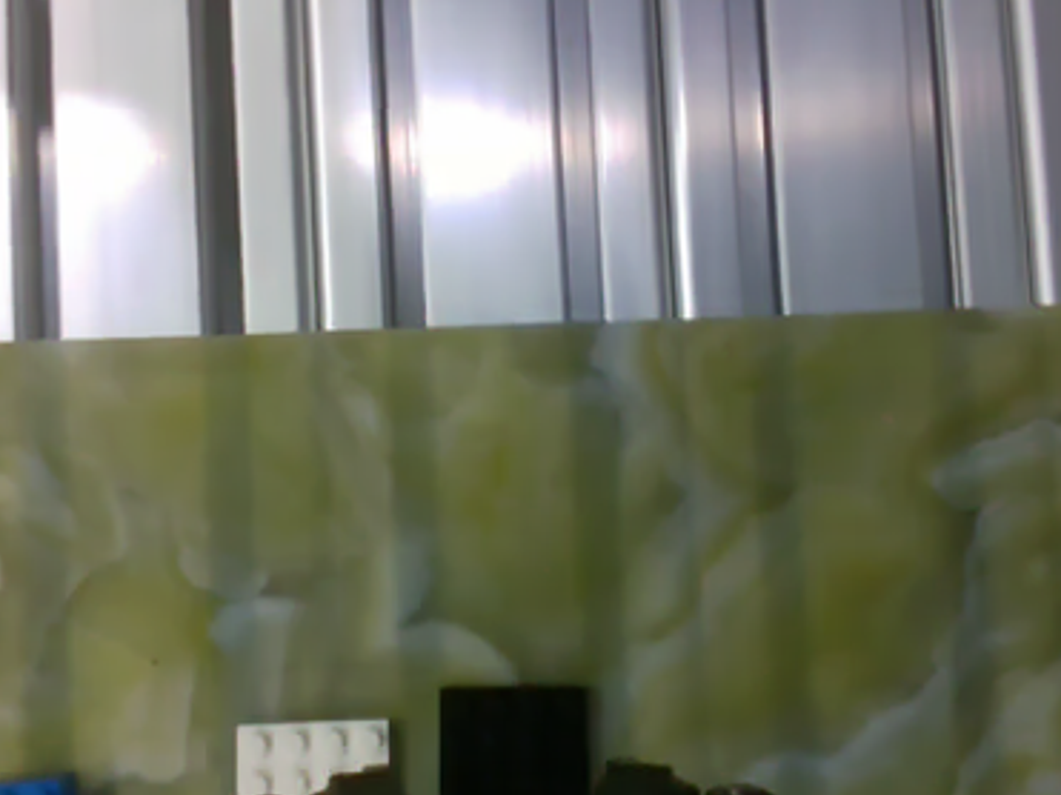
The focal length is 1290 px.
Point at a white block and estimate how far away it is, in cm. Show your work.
Location: (290, 753)
Edges: (238, 762), (387, 762)
Apparent size = 387 - 238 = 149 px
Physical size ≈ 3.1 cm
Distance = focal length · physical size / apparent size = 1290 · 3.1 / 149 = 26.8 cm
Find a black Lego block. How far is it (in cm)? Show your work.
Location: (510, 727)
Edges: (441, 759), (590, 759)
Apparent size = 590 - 441 = 149 px
Physical size ≈ 3.2 cm
Distance = focal length · physical size / apparent size = 1290 · 3.2 / 149 = 27.7 cm
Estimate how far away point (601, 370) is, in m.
0.284
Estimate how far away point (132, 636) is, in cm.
27.8
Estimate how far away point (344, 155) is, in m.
0.288
